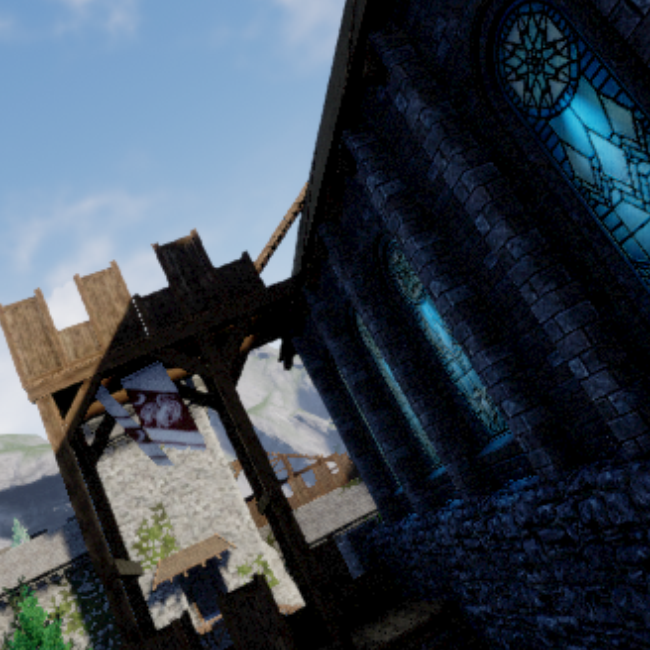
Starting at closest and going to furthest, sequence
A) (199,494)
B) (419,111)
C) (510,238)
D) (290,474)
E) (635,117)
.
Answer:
(635,117)
(510,238)
(419,111)
(199,494)
(290,474)

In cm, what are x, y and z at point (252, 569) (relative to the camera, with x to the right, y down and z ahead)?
(-525, 1713, 4489)

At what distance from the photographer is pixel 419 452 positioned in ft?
45.8

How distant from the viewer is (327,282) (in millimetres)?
14929

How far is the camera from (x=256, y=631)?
42.0 ft

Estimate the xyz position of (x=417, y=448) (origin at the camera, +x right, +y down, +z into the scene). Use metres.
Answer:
(1.93, 2.64, 13.97)

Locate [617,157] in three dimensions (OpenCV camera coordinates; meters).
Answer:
(2.73, -1.59, 6.17)

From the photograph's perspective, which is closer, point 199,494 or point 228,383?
point 228,383

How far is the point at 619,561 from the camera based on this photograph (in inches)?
294

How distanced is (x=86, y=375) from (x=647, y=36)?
12.6 meters

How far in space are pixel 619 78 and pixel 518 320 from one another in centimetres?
356

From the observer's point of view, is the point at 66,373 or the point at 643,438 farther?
the point at 66,373

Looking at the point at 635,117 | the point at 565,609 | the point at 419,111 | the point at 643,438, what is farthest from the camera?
the point at 565,609

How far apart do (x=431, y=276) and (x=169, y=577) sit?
40.1 meters

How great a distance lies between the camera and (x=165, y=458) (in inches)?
568

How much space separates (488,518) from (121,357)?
8.51 meters

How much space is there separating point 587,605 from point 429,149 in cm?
621

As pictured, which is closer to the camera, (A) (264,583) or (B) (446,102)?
(B) (446,102)

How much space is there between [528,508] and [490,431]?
1.70 m

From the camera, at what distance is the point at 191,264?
1549 centimetres

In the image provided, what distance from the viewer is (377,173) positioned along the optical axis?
9.77 m

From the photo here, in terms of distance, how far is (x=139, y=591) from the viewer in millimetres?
15329

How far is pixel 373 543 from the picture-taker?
1829 centimetres
